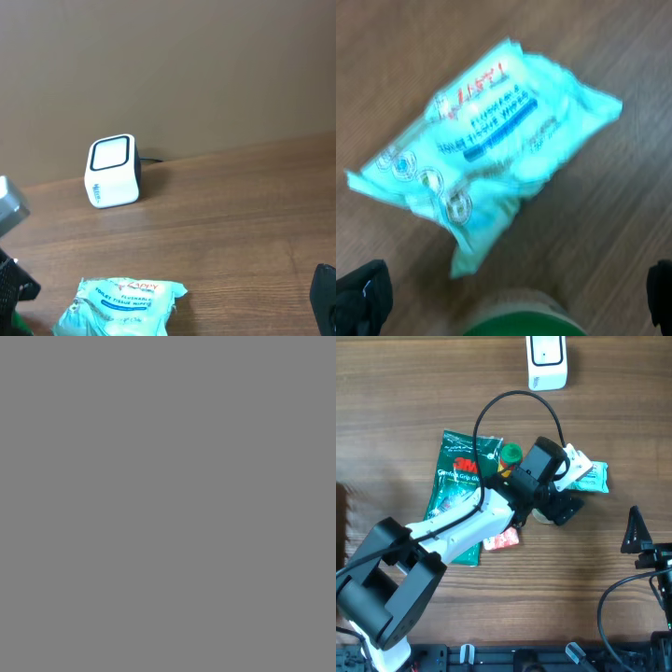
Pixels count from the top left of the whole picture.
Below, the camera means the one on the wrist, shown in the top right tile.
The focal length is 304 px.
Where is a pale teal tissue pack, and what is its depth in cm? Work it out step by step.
Position in the image: (481, 140)
Endpoints: (416, 215), (555, 63)
Apparent span = sqrt((555 - 416)^2 + (215 - 63)^2) = 206 px
Actual span ≈ 10.6 cm
Distance = focal length * actual span / apparent span = 304 * 10.6 / 206 = 15.6 cm
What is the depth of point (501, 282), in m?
0.16
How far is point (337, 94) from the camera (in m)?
0.18
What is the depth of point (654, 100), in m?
0.19
